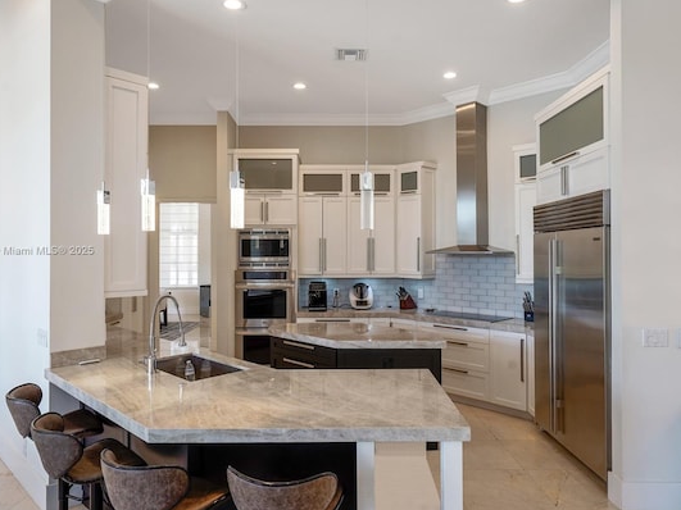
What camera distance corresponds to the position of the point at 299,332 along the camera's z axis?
12.4ft

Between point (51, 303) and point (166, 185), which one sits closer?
point (51, 303)

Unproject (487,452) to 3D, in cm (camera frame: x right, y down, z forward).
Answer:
(120, 161, 378)

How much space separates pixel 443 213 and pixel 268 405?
3.98 meters

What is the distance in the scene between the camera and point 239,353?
18.1ft

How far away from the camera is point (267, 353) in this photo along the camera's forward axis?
5544 mm

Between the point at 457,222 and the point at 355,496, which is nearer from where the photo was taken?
the point at 355,496

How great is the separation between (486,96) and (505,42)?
1204mm

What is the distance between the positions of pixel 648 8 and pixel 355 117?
3.46m

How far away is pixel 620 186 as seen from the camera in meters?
2.93

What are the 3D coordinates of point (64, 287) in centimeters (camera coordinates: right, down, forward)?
(-168, 20, 283)

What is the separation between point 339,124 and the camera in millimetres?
5971

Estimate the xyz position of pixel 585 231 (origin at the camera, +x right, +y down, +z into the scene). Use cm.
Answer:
(170, -17, 323)

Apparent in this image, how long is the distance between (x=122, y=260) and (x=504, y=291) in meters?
3.86

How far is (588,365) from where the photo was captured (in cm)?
322

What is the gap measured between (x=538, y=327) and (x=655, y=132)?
1755mm

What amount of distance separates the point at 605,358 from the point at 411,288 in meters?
2.95

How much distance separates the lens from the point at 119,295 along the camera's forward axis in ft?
10.4

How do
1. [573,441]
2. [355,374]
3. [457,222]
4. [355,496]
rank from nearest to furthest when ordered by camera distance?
[355,496] < [355,374] < [573,441] < [457,222]

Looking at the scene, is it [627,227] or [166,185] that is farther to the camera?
[166,185]

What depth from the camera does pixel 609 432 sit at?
3.05 metres

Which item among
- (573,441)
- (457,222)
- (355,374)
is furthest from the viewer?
(457,222)

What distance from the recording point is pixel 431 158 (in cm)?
566
